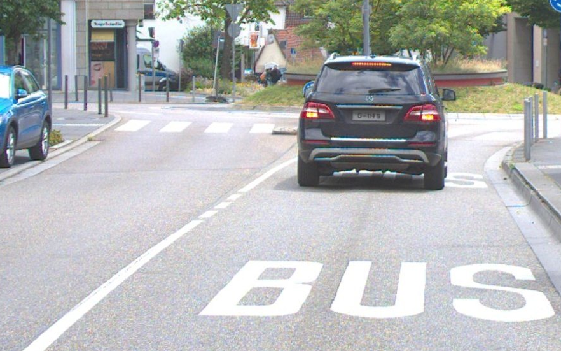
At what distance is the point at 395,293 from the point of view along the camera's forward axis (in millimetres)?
15572

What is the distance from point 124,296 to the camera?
15205 mm

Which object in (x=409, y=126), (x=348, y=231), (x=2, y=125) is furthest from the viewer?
(x=2, y=125)

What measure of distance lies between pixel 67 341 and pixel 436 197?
50.8ft

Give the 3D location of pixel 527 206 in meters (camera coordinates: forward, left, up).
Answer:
(26.09, -2.96, -0.37)

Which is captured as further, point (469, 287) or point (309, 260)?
point (309, 260)

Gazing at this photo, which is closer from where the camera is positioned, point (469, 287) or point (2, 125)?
point (469, 287)

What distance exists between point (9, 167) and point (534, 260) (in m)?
18.1

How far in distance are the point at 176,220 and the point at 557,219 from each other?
4043mm

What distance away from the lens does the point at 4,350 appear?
12.3 metres

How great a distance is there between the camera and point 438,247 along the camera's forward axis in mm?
19740

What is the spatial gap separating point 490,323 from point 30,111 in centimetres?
2167

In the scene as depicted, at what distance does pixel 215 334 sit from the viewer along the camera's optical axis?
13071mm

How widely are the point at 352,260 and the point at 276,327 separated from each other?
16.5 feet

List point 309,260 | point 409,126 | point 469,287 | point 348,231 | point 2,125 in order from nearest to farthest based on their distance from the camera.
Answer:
point 469,287
point 309,260
point 348,231
point 409,126
point 2,125

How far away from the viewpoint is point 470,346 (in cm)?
1267

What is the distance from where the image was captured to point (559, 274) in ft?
56.5

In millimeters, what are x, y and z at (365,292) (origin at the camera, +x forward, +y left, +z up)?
(15475, -602, -824)

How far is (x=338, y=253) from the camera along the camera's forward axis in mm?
18902

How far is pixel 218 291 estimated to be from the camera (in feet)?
50.6

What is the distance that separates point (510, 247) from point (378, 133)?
7766 millimetres

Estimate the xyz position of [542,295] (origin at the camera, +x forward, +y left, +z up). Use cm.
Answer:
(1562, -188, -85)

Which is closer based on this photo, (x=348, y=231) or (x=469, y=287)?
(x=469, y=287)
